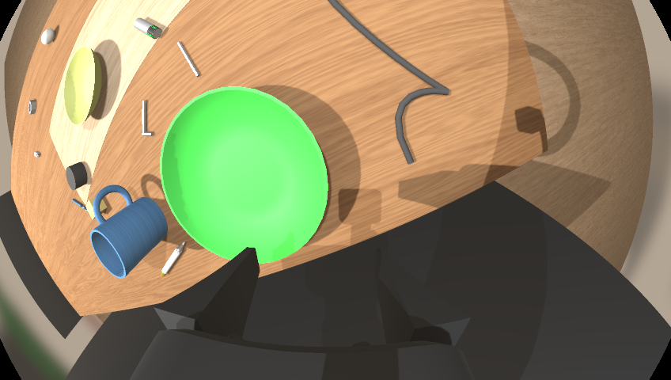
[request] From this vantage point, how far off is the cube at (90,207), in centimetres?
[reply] It's about 22.0 cm away.
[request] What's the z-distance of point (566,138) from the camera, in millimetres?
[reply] 905 mm from the camera.
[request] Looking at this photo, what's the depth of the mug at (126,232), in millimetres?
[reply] Estimated at 183 mm.
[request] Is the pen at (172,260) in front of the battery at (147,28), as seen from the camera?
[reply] no
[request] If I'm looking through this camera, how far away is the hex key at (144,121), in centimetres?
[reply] About 20.2 cm.
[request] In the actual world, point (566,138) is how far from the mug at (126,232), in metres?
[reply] Approximately 1.913 m.
